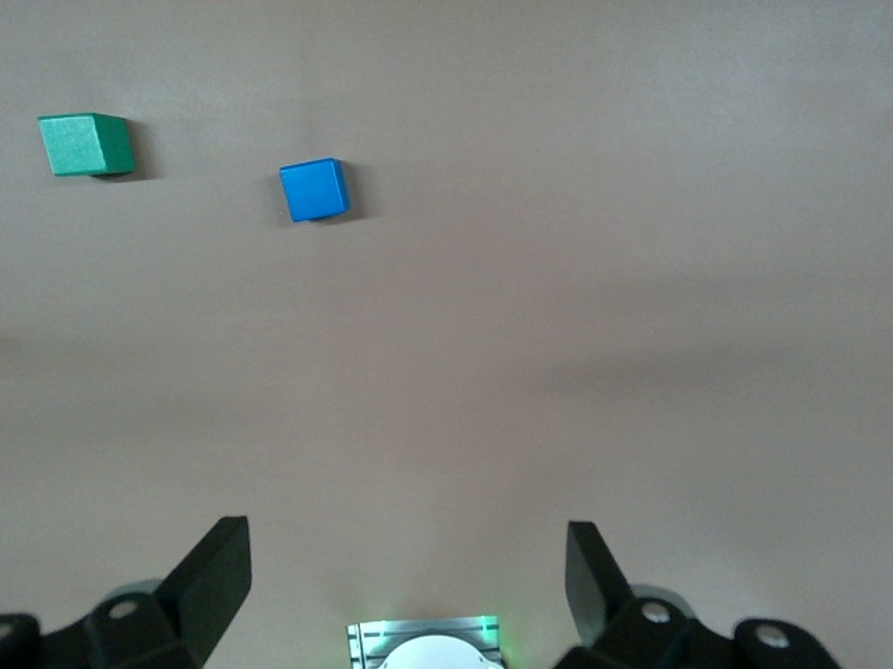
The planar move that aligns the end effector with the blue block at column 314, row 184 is 108 mm to the left and 159 mm up.
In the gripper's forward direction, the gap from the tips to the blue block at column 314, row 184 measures 344 mm.
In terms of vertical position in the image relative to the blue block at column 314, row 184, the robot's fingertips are further down.
